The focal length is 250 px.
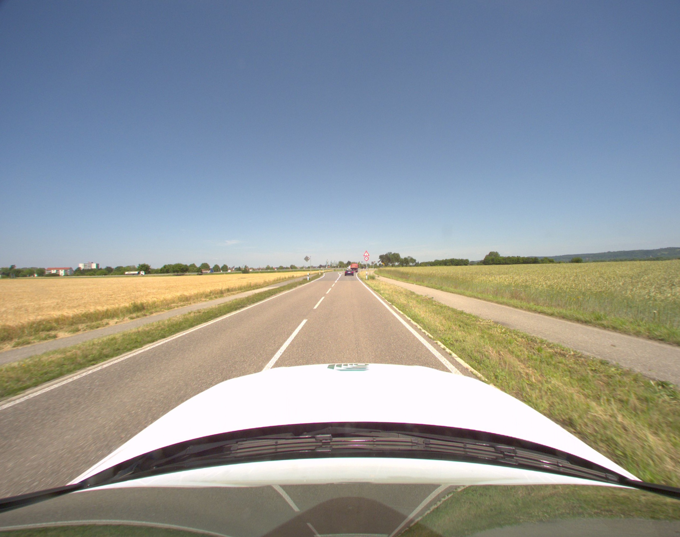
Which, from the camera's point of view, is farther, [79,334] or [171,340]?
[79,334]

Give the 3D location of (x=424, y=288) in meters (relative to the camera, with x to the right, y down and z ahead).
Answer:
(6.55, 1.77, 20.97)

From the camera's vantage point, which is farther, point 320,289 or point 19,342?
point 320,289

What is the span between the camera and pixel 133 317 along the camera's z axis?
11976 mm

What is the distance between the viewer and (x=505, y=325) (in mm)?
7780

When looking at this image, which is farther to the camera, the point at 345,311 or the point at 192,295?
the point at 192,295

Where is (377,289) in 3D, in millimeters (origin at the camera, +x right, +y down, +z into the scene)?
(2169, 1515, 17130)

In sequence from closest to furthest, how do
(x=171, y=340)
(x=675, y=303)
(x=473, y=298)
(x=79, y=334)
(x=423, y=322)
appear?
1. (x=171, y=340)
2. (x=423, y=322)
3. (x=675, y=303)
4. (x=79, y=334)
5. (x=473, y=298)

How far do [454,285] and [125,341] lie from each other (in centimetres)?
2137

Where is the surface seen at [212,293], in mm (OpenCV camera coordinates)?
(-11113, 2160, 21305)

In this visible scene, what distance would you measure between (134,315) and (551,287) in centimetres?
2000

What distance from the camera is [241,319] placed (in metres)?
7.93

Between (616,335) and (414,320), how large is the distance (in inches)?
201

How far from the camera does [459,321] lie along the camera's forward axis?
25.4 feet

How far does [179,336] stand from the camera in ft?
19.8

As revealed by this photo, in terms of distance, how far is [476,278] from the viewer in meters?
19.2

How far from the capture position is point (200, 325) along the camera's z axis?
7.31m

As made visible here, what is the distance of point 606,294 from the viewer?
31.3 feet

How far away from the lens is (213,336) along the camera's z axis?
19.6 ft

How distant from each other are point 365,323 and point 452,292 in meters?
13.2

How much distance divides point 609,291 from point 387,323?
9.33 metres

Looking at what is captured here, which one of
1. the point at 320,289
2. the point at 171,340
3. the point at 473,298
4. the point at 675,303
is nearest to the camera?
the point at 171,340

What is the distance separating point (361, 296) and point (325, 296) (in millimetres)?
1937
